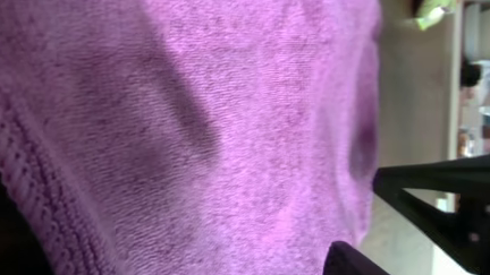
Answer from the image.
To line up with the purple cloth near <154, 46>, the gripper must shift left.
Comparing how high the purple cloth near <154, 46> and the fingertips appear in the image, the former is higher.
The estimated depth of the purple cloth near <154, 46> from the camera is 11.1 centimetres.
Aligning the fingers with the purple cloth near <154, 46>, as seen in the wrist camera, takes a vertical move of 4.5 centimetres up.
